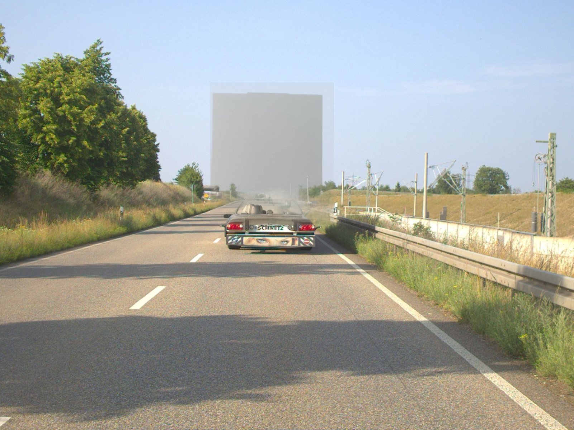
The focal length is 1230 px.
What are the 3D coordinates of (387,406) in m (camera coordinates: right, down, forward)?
(0.73, 1.38, 8.89)

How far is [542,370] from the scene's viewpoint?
10642 mm

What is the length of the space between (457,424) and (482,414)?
49cm

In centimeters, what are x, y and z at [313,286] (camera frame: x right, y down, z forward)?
(46, 121, 2110)

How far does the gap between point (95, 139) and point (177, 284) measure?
41.3m

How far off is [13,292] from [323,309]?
5253 mm

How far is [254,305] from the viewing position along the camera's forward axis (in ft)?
56.7

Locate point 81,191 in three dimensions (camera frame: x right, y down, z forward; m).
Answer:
(-11.24, -1.29, 67.31)

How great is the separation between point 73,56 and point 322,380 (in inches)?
2130

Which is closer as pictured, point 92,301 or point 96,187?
point 92,301

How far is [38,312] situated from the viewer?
15.9 metres

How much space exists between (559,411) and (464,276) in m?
9.47

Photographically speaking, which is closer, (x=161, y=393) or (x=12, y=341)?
(x=161, y=393)

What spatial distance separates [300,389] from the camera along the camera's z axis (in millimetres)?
9782

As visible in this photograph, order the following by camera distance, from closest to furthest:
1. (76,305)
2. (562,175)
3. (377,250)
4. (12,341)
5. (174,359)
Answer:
1. (174,359)
2. (12,341)
3. (76,305)
4. (377,250)
5. (562,175)

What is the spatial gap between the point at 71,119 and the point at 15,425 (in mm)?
54429

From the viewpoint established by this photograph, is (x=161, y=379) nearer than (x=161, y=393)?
No

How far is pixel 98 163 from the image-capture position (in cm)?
6424

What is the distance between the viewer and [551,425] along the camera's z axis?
838cm

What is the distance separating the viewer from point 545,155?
71318 millimetres

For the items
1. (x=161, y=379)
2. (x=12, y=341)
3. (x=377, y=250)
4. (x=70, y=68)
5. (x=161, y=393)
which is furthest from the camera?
(x=70, y=68)

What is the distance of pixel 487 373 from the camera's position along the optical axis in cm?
1077

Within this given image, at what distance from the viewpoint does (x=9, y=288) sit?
1989 cm
